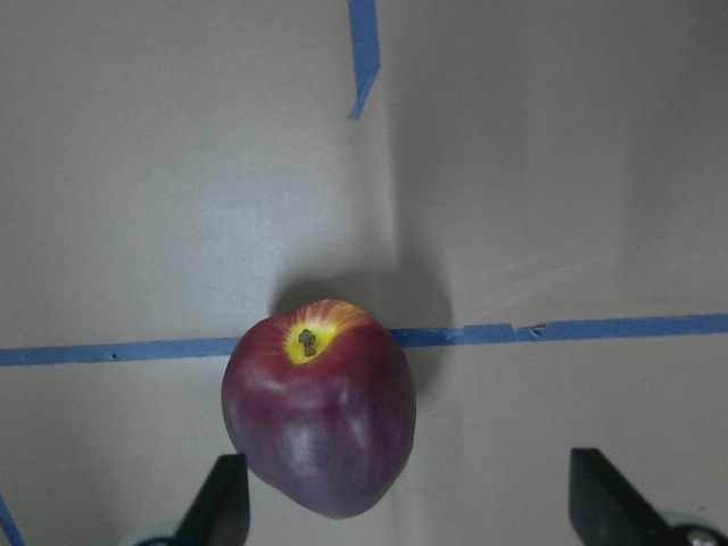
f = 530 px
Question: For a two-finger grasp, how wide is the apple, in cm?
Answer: 7.8

